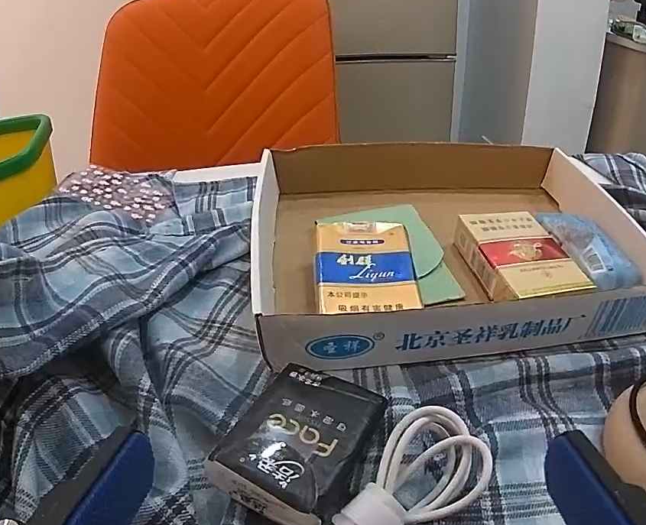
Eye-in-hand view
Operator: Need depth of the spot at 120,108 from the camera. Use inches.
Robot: Approximately 24.2 inches.
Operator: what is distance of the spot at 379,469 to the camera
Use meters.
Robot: The spot at 379,469 sits about 0.158 meters away.
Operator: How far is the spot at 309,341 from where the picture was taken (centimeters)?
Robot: Somewhere near 20.9 centimeters.
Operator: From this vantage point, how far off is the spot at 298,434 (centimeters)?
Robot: 16.5 centimeters, roughly.
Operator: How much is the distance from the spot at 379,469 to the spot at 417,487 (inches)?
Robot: approx 0.7 inches
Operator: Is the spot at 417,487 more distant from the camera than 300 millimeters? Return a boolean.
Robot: False
